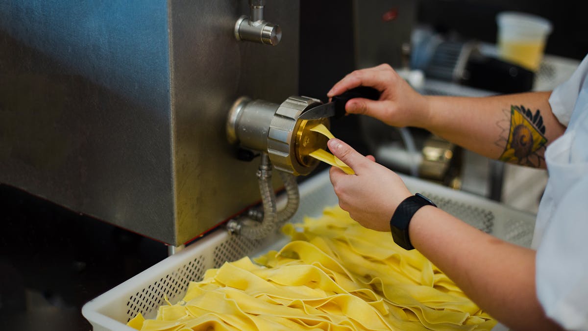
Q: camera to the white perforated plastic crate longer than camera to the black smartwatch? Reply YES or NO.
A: YES
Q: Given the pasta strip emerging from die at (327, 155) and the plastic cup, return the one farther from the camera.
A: The plastic cup sits farther back.
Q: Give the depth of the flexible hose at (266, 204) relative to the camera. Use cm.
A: The camera is 109.7 centimeters from the flexible hose at (266, 204).
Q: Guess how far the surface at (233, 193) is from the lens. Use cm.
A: The surface at (233, 193) sits about 111.3 centimeters away.
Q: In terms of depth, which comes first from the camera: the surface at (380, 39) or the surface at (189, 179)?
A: The surface at (189, 179) is the nearer one.
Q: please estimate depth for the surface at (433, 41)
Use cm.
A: I'd say 176.4 centimeters.
